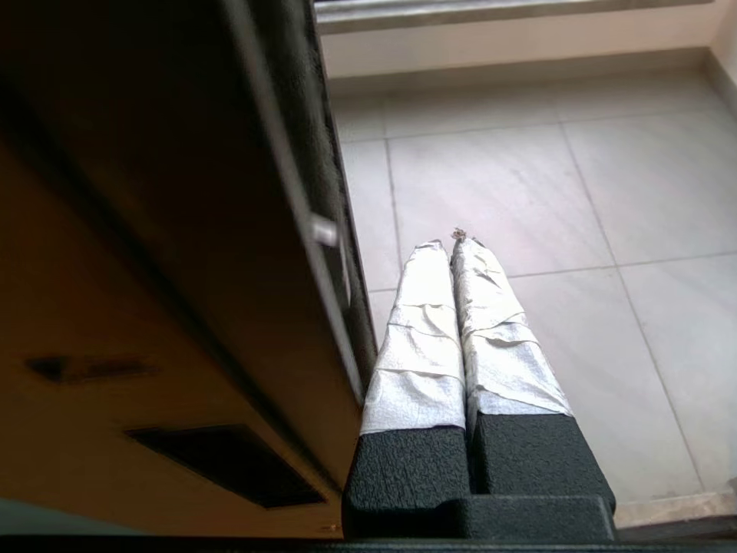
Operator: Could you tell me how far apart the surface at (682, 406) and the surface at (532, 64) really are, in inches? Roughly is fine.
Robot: They're about 47 inches apart.
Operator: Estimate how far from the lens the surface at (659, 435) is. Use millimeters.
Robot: 1075 millimeters from the camera.
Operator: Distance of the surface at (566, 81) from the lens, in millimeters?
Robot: Somewhere near 1702 millimeters.
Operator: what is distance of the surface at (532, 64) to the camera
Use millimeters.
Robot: Around 1683 millimeters.
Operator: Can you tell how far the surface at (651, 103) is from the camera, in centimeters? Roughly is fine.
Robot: Looks like 163 centimeters.
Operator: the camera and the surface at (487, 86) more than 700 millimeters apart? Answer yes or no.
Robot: yes
